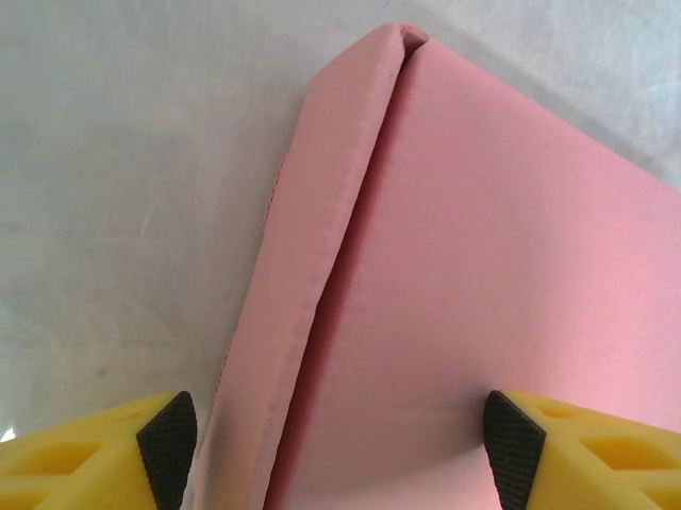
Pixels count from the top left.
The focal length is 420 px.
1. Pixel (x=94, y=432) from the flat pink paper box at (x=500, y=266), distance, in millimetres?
83 mm
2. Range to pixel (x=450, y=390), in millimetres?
86 mm
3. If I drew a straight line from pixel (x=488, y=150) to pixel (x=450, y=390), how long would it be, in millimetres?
49 mm
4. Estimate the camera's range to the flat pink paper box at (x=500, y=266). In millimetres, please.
87 mm
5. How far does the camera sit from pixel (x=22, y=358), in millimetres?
86 mm
